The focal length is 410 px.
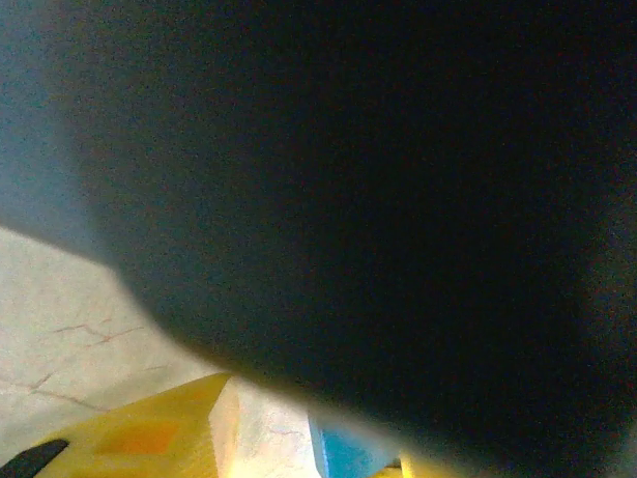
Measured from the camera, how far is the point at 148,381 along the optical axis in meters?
0.091

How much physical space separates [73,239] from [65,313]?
0.014m

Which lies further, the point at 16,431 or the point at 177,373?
the point at 177,373

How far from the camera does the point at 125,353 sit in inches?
3.33

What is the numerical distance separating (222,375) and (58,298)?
0.116 feet

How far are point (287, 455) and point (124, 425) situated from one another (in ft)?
0.348

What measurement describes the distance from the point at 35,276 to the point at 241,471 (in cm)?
9.8

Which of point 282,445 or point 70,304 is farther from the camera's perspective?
point 282,445

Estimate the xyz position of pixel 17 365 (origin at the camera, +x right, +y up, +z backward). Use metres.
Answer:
(-0.050, -0.021, -0.066)

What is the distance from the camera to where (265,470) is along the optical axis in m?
0.144

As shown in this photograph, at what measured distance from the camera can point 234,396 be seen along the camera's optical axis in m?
0.083

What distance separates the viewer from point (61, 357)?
7.3cm

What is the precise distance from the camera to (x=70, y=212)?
6.9 centimetres

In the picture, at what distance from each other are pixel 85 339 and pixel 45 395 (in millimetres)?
11

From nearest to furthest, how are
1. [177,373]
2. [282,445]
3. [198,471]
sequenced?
[198,471], [177,373], [282,445]

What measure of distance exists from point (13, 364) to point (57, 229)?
0.92 inches

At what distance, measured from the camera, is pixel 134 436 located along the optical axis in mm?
69

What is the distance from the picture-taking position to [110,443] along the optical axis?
6.3 centimetres

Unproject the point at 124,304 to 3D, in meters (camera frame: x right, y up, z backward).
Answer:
(-0.040, -0.013, -0.083)

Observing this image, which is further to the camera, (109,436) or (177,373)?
(177,373)

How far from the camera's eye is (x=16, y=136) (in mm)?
60

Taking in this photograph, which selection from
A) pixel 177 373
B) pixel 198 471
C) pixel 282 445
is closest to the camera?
pixel 198 471

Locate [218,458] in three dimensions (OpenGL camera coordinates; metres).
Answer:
(-0.017, -0.038, -0.069)
